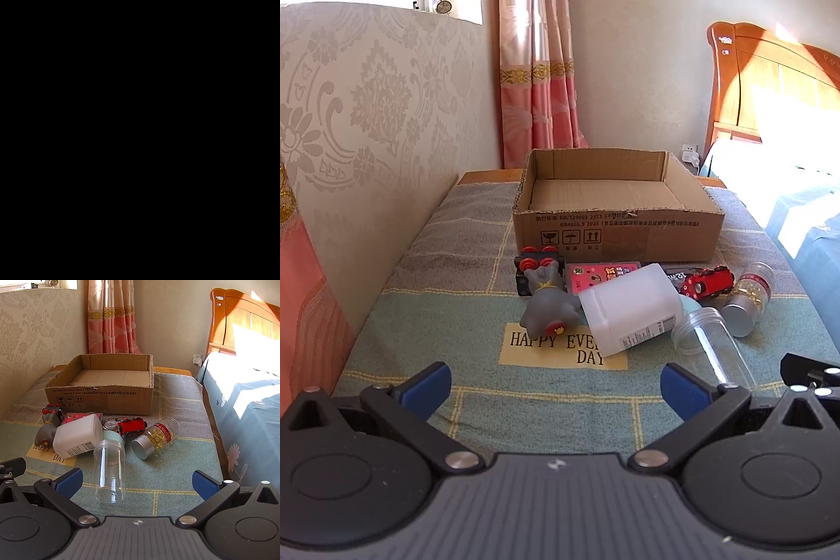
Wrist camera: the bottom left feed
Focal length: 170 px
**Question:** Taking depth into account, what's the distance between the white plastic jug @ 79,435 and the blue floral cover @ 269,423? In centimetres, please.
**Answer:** They're about 71.8 centimetres apart.

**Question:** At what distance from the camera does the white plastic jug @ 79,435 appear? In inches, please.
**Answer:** I'd say 10.6 inches.

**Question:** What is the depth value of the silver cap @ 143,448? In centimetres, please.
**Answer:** Looks like 27.6 centimetres.

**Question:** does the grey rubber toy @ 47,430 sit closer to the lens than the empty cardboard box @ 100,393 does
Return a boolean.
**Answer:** True

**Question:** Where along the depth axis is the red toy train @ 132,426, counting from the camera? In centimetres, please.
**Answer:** Close to 30.7 centimetres.

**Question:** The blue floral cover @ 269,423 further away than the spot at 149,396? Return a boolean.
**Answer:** True

